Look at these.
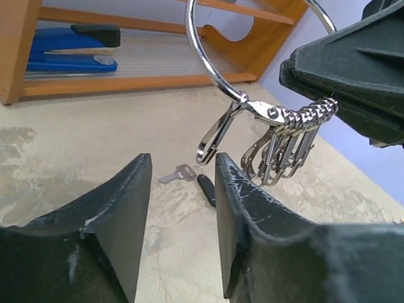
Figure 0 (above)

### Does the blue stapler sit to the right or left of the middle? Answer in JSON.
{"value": "left"}

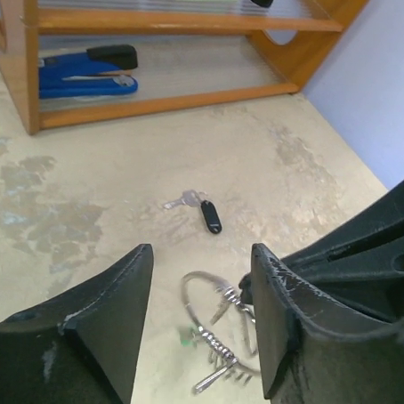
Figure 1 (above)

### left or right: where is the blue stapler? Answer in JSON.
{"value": "left"}

